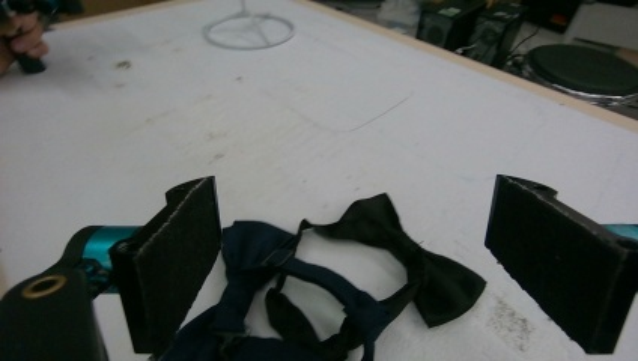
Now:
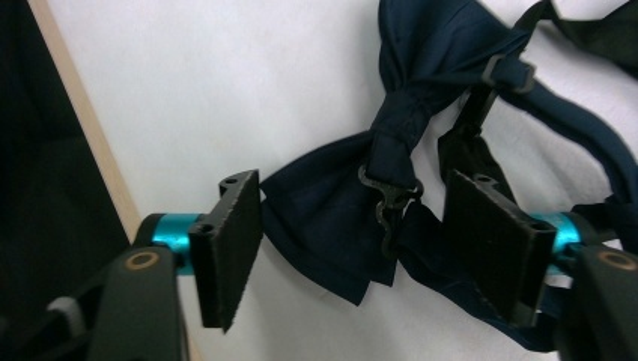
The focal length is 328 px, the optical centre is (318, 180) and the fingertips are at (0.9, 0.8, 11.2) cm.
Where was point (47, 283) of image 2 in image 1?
out of view
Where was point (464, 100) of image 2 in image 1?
[278, 276]
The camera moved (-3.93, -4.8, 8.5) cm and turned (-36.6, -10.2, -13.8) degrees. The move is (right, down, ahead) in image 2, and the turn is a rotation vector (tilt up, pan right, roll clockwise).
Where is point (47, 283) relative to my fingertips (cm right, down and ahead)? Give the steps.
In image 1: out of view, so can't triangulate
Estimated depth: about 21.2 cm
Right of the camera: about -17.8 cm
Down from the camera: about 6.7 cm
Offset = (right, down, depth) - fingertips = (-17.8, 6.7, 21.2) - (0.9, 0.8, 11.2) = (-18.7, 5.9, 10.0) cm
If I closed now, would that point be between the fingertips? no
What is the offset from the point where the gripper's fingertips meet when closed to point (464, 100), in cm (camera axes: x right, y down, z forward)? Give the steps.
In image 1: (278, 276)
Lens distortion: small
With the camera's turn undone = (278, 276) rotated by (36.6, 10.2, 13.8) degrees = (342, 55)
Parallax in x = 342 - 464 = -122 px
Pixels from centre = 342 - 318 = 24 px
Depth = (focal length * move right - pixels from centre * move ahead) / parallax = (328 * (-3.93) - 24 * 8.5) / (-122) = (-1289.04 - 204) / (-122) = -1493.04 / (-122) = 12.2 cm
Right of the camera = (x - centre x) * depth / focal length = (464 - 318) * 12.2 / 328 = 5.4 cm
Down from the camera = (y - centre y) * depth / focal length = (100 - 180) * 12.2 / 328 = -3.0 cm
Offset = (right, down, depth) - fingertips = (5.4, -3.0, 12.2) - (0.9, 0.8, 11.2) = (4.5, -3.8, 1.0) cm
If I closed now, would that point be between the fingertips? no
